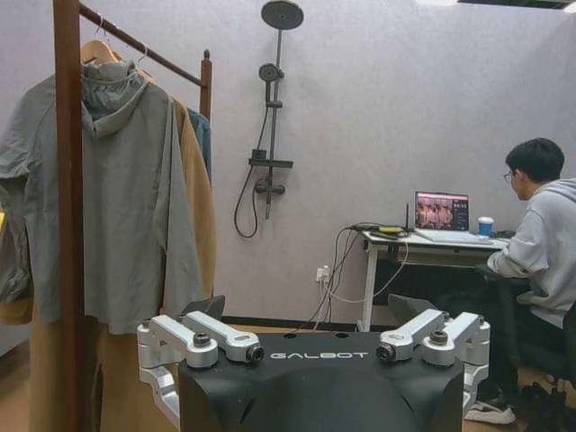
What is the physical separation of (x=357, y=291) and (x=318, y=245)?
1.364 feet

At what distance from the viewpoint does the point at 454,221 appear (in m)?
2.183

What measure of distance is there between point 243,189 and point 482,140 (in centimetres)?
161.2

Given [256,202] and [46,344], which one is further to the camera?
[256,202]

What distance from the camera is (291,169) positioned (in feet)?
7.687

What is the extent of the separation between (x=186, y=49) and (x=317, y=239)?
1.492 m

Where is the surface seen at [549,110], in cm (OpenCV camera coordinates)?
(169.9, -72.6, 229.3)

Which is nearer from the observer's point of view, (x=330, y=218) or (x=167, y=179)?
(x=167, y=179)

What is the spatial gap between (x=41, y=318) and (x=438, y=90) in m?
2.382

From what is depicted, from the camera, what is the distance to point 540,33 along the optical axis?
87.95 inches

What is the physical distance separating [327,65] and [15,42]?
200.3cm

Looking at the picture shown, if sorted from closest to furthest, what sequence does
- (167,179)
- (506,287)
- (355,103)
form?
(167,179)
(506,287)
(355,103)

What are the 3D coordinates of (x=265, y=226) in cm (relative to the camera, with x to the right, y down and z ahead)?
(-15.7, 3.5, 238.8)

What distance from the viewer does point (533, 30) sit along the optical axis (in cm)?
223.1

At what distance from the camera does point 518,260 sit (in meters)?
1.325

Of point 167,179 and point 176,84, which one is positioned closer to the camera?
point 167,179

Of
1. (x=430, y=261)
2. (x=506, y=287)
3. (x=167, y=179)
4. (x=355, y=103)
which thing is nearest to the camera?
(x=167, y=179)

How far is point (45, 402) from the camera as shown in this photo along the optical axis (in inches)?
37.88

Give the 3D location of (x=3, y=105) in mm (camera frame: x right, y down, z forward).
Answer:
(-1875, -757, 2301)

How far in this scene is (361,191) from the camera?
2.363 m

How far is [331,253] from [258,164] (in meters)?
0.772

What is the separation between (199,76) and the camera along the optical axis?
7.122ft

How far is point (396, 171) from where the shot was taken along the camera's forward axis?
2.347 m
